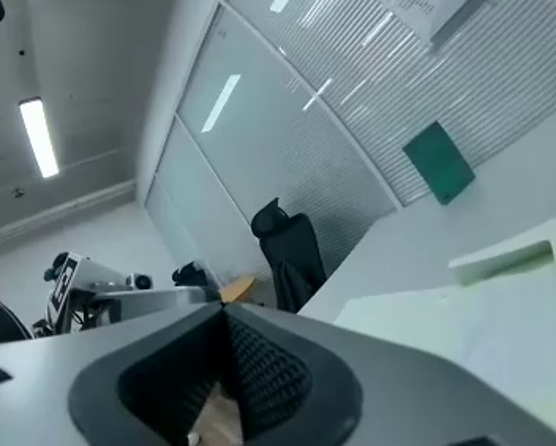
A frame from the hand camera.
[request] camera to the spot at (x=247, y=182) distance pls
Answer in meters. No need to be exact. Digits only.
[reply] 1.84
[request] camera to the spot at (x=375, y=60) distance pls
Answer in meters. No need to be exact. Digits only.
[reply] 0.94
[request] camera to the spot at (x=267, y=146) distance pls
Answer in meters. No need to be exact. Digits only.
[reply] 1.55
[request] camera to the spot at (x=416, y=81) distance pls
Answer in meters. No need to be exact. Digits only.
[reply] 0.88
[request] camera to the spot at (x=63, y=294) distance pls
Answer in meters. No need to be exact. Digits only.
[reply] 0.17
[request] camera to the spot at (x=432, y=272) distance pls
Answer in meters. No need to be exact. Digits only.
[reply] 0.55
